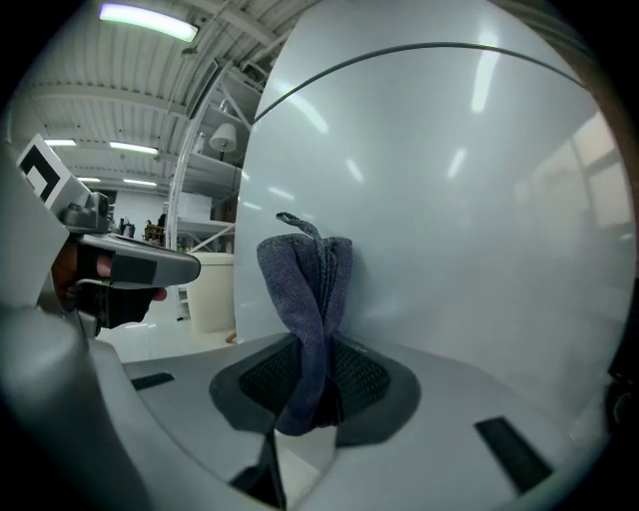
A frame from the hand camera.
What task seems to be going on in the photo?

Holding up a cloth with a gripper.

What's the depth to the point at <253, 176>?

~0.19 m.

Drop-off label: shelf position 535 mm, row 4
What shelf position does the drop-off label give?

The label gives a shelf position of 535 mm.

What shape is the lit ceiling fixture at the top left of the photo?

It is a long, narrow rectangle.

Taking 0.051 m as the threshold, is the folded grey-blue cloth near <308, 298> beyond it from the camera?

Yep.

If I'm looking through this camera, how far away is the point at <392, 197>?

~0.09 m.

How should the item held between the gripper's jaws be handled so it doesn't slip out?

Pinch it firmly around its middle.

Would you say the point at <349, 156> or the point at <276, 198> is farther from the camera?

The point at <276, 198>.

